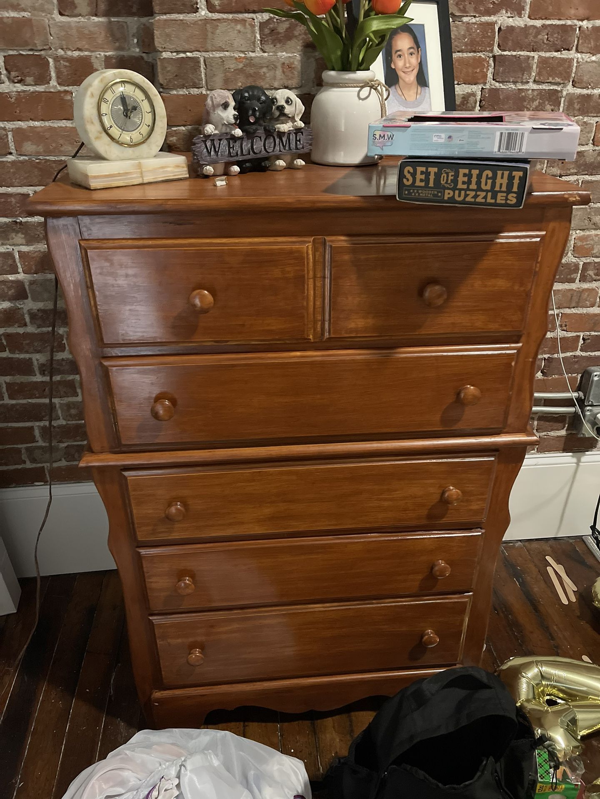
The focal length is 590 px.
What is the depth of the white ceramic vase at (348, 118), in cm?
121.3
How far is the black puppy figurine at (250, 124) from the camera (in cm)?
117.7
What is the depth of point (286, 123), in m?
1.225
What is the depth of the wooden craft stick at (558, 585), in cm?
194.3
